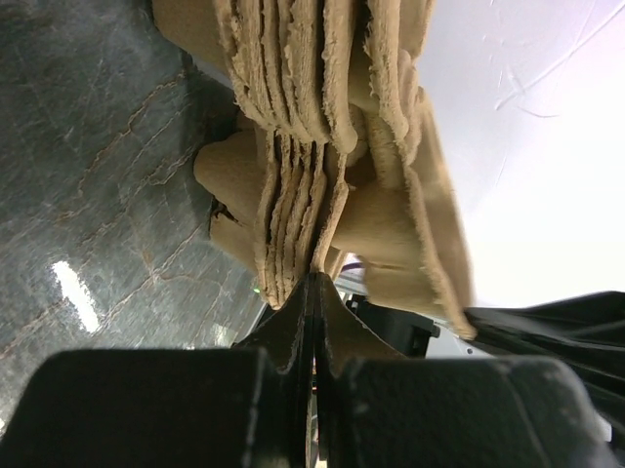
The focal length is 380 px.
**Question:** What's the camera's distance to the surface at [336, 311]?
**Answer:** 10.3cm

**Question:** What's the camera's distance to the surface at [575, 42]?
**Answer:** 43.6cm

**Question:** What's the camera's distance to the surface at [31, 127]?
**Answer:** 9.0cm

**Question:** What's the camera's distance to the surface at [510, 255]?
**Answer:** 64.2cm

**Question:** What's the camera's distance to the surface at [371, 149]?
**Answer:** 13.7cm

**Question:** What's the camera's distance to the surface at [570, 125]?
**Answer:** 49.0cm

